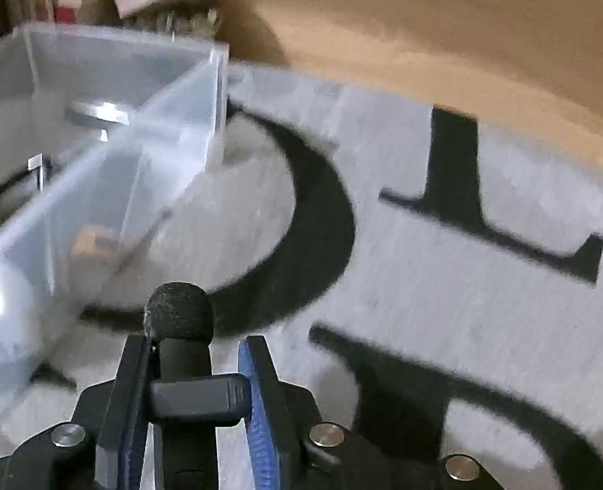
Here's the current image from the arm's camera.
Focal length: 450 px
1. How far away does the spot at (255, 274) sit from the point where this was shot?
22.1 centimetres.
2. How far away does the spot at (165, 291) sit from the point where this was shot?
12.4 centimetres.
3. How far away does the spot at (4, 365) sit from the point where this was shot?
14.1 centimetres.
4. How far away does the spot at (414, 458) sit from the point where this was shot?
16.5 centimetres.
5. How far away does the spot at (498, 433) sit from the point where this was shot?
17.6 centimetres.
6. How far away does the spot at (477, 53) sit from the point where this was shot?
37.1 centimetres.
